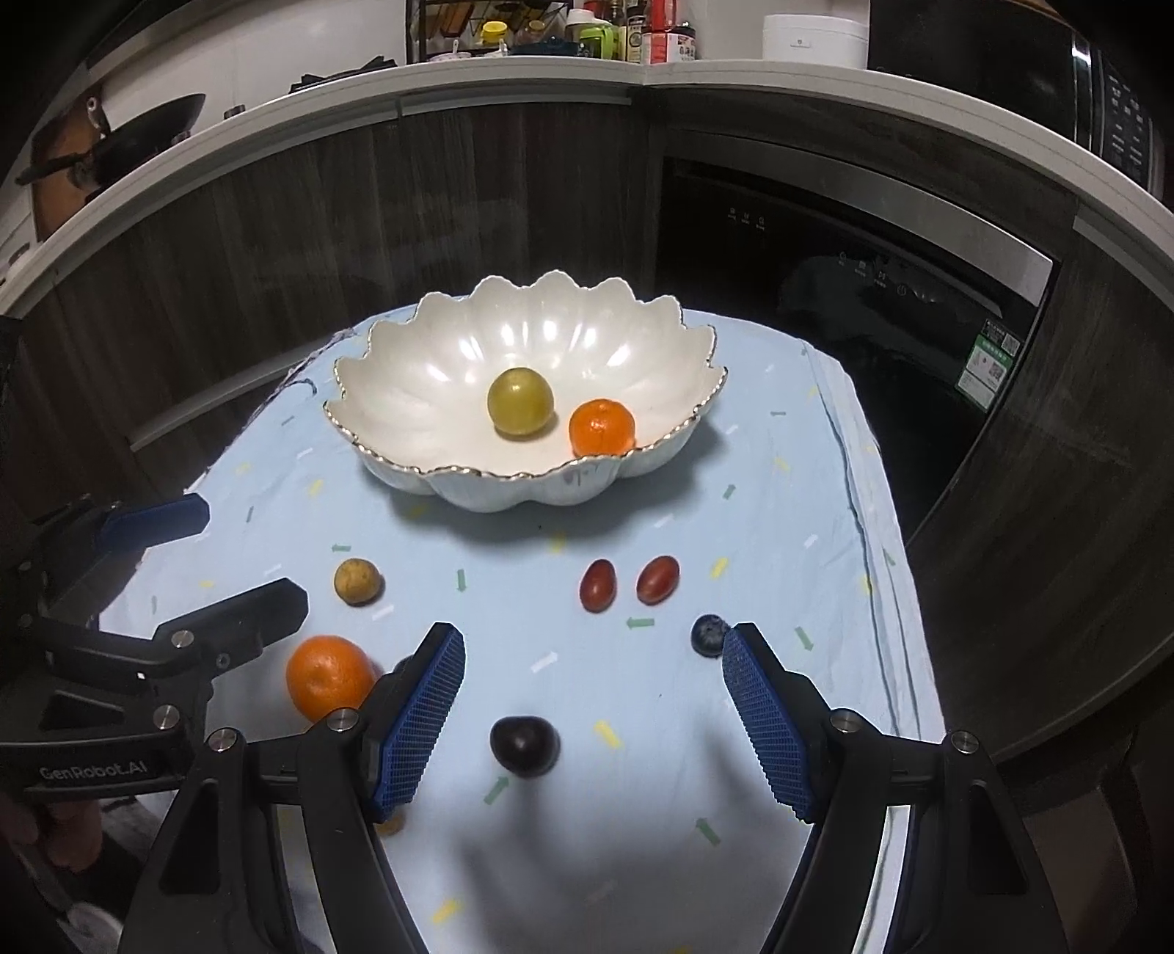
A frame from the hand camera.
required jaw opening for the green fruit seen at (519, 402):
0.046 m
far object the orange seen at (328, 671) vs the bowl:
the bowl
